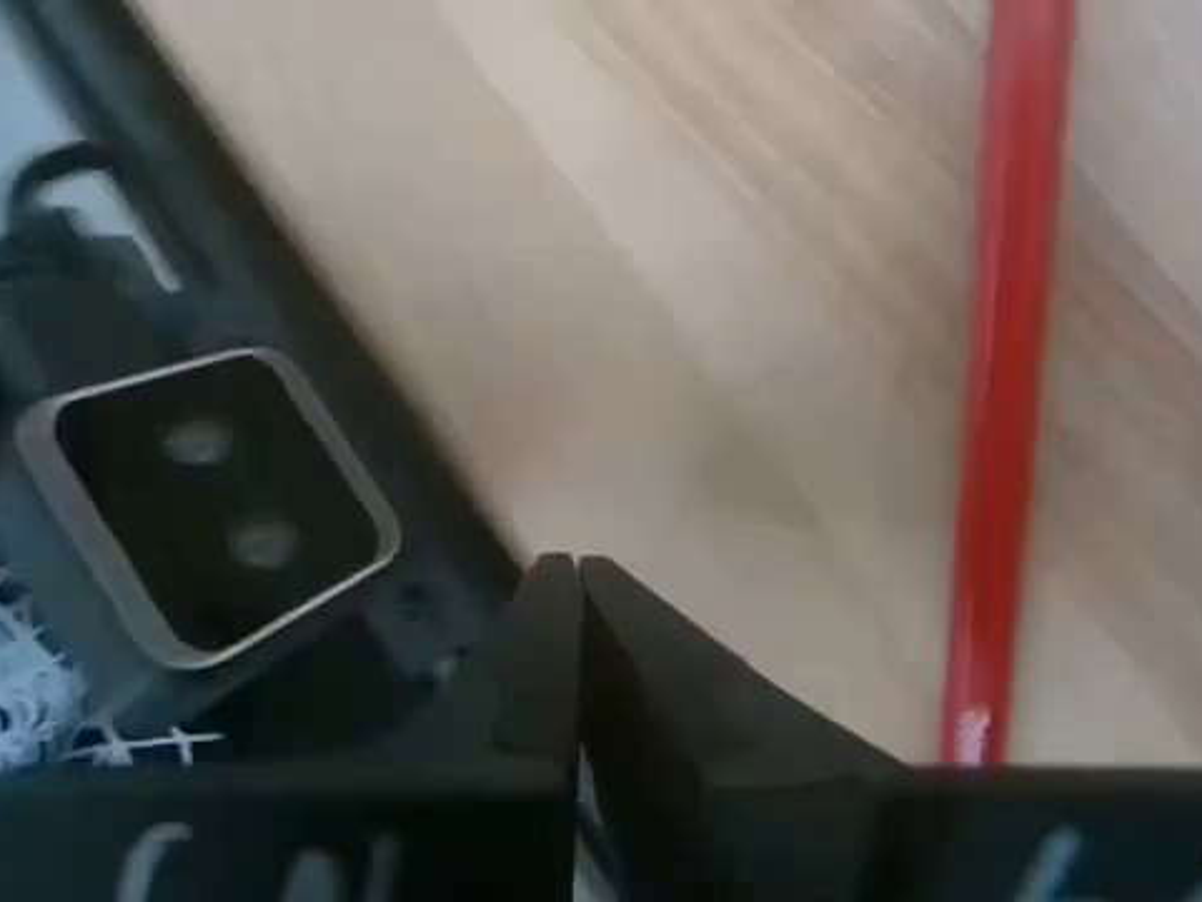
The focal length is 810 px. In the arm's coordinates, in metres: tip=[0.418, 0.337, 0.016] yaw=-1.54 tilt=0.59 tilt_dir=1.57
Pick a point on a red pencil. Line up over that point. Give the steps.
Red pencil: at (1022, 108)
Going straight down, the gripper lands at: (649, 538)
Error right in the picture ≈ 0.040 m
Error up in the picture ≈ 0.060 m
Picture right, in the arm's axes = (cos(yaw), sin(yaw)) = (cos(-1.54), sin(-1.54)) = (0.031, -1.000)
Picture up, in the arm's axes = (-sin(yaw), cos(yaw)) = (1.000, 0.031)
Move = error right × picture right + error up × picture up = 0.040 × (0.031, -1.000) + 0.060 × (1.000, 0.031) = (0.061, -0.038) m
Goal = tip + move = (0.418, 0.337) + (0.061, -0.038) = (0.479, 0.299) m
Distance to move = √(0.061² + (-0.038)²) = 0.072 m
Lined up before the move (within 0.02 m)? 0.072 ≥ 0.02, so no
